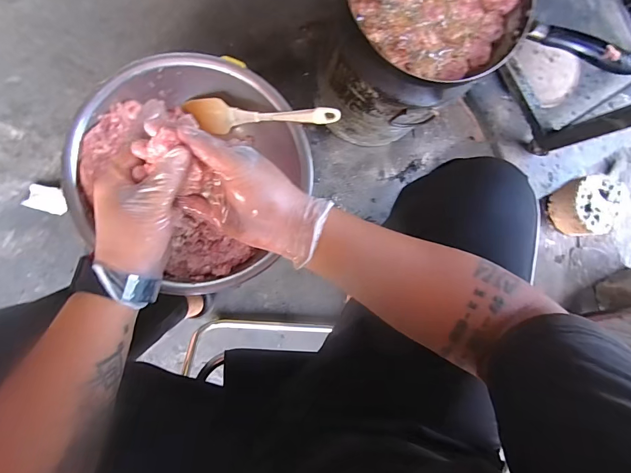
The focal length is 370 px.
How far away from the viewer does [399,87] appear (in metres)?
0.587

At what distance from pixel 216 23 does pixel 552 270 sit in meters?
1.004

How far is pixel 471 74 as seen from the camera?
0.567 metres

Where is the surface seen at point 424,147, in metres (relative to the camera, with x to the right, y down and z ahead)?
(0.267, -0.218, 0.911)

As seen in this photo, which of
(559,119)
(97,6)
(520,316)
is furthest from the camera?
(559,119)

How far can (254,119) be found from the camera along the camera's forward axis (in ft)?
1.696

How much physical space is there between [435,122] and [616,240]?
24.44 inches

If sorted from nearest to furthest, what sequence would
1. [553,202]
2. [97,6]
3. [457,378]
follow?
[457,378] < [97,6] < [553,202]

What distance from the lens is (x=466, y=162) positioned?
0.438 meters

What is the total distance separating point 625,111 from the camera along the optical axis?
0.580m

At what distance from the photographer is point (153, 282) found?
0.347 metres

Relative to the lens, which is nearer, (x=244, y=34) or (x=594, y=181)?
(x=244, y=34)

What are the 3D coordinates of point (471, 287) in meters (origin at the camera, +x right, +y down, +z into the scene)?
(0.132, 0.043, 0.315)

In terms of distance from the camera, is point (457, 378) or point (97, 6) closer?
point (457, 378)

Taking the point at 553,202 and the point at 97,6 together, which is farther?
the point at 553,202

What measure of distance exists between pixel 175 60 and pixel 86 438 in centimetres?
43.3

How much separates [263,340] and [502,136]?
69.4 centimetres

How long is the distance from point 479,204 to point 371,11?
33.2 centimetres

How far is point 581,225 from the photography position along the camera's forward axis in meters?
0.903

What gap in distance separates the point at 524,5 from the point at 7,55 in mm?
913

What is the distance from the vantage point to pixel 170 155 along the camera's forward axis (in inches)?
12.51

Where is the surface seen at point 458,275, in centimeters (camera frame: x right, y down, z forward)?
(12.3, 3.4, 32.1)

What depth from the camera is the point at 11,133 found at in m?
0.745
